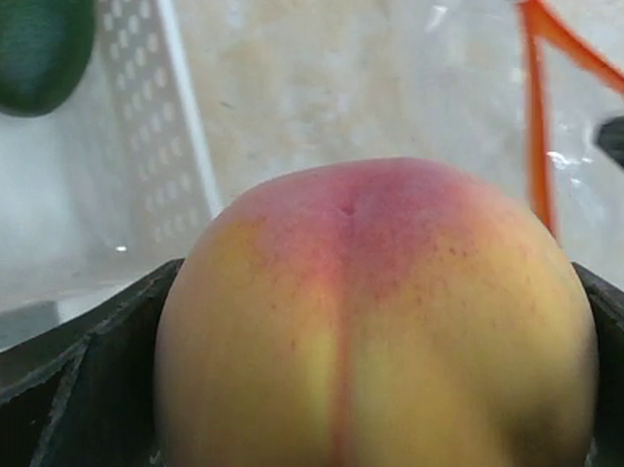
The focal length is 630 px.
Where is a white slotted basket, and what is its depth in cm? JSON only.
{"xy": [154, 118], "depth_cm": 26.3}
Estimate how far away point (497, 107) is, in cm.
46.6
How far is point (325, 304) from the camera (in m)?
0.09
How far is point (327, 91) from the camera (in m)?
0.39
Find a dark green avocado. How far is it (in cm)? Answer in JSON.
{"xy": [15, 2], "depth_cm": 24.5}
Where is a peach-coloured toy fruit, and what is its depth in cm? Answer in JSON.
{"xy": [377, 367], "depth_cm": 8.7}
